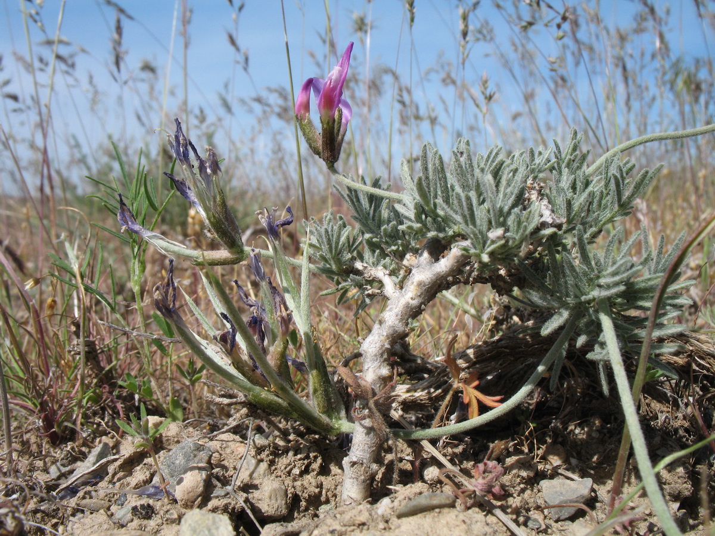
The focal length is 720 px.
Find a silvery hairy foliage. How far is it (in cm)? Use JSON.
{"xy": [514, 237], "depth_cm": 14.0}
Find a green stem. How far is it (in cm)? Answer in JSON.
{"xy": [503, 406], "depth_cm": 14.6}
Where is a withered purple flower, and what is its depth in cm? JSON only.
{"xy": [204, 189], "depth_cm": 15.6}
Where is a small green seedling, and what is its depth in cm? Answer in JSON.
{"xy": [146, 438], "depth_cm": 15.9}
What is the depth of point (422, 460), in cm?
16.4
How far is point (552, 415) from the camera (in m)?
0.176
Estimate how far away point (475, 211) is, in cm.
14.2
